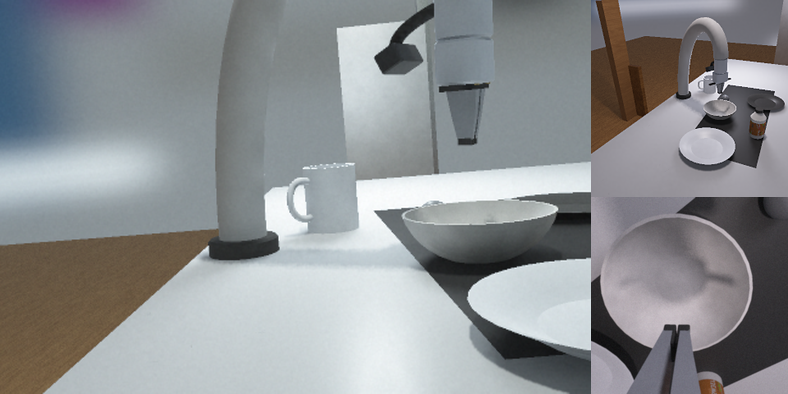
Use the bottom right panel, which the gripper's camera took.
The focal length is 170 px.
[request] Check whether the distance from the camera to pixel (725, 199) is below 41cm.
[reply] Yes
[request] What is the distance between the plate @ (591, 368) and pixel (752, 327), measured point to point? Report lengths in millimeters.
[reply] Estimated: 274mm.
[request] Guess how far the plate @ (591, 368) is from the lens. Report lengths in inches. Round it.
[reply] That's 11in.
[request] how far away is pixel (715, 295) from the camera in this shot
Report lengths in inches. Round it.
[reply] Approximately 8in.
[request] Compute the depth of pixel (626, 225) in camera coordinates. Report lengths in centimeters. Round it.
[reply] I'd estimate 19cm.
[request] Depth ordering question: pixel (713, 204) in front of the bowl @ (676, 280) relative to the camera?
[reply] Yes
